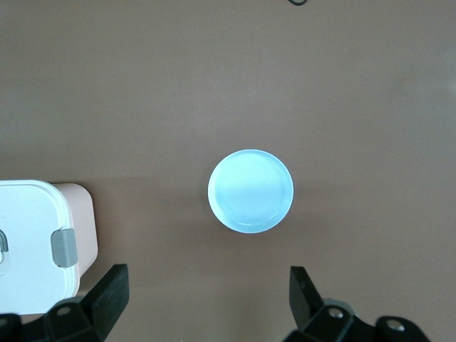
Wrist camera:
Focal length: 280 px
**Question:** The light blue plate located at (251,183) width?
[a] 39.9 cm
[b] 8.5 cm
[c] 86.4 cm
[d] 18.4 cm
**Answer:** [d] 18.4 cm

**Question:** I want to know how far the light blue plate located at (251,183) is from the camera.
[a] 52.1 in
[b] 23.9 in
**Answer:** [b] 23.9 in

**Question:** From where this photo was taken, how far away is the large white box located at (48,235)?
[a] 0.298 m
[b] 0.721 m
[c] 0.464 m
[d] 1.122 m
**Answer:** [c] 0.464 m

